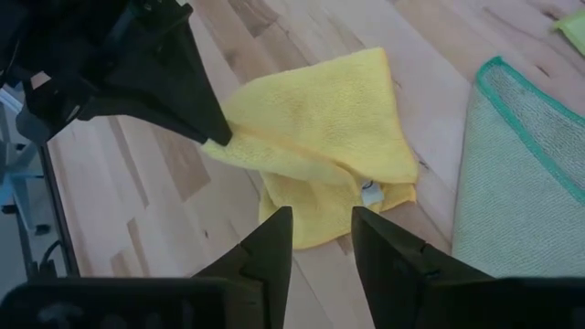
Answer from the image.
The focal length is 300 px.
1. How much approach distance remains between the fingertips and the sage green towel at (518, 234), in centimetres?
10 centimetres
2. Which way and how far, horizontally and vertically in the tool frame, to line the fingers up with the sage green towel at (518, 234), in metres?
right: 0.16 metres and down: 0.07 metres
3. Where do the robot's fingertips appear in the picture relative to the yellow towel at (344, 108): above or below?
below
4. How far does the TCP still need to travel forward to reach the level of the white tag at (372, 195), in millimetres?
139 millimetres
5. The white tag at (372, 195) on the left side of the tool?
no
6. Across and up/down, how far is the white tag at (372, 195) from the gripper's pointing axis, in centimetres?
right: 6 centimetres and down: 6 centimetres
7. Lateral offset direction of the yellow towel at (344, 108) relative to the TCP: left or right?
right
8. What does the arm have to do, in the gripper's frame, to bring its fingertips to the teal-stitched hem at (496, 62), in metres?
right: 0.16 metres, up: 0.05 metres and forward: 0.17 metres
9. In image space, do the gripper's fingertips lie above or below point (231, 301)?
above
